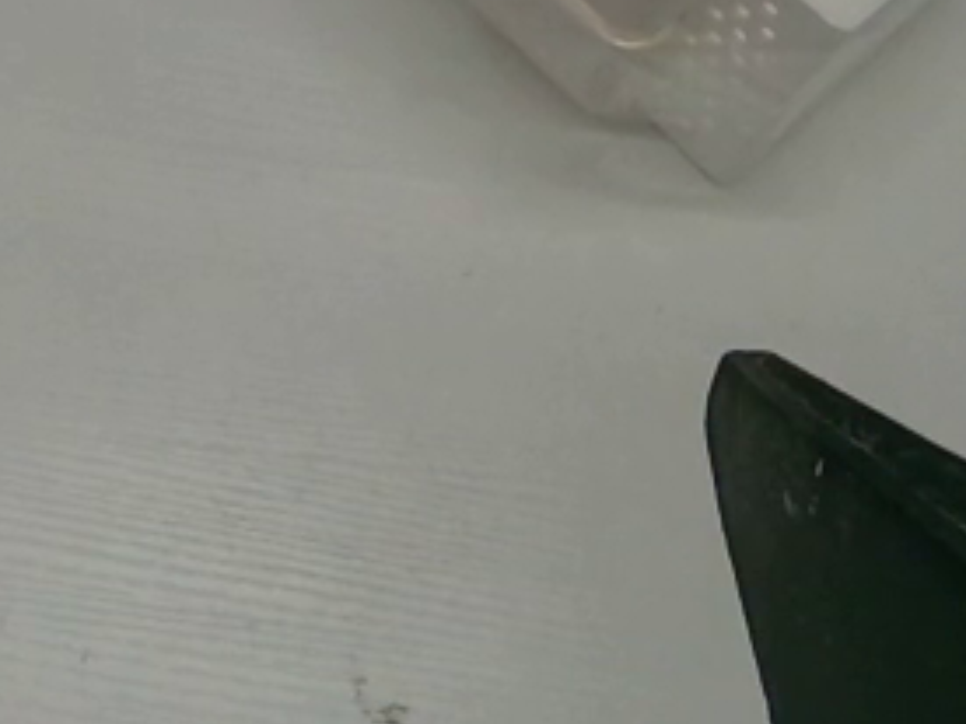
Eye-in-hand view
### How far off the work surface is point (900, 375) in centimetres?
approx. 0.0 centimeters

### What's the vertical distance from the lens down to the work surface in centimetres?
approx. 39.2 centimeters

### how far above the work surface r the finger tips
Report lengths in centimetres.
approx. 24.7 centimeters

